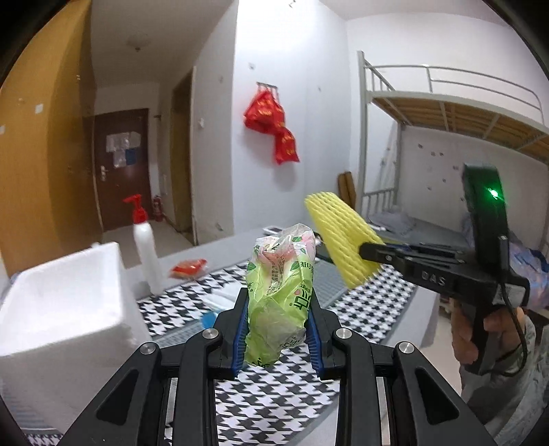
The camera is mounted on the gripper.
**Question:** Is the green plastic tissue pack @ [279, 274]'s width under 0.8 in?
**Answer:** No

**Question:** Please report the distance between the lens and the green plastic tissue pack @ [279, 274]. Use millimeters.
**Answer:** From the lens, the green plastic tissue pack @ [279, 274] is about 111 mm away.

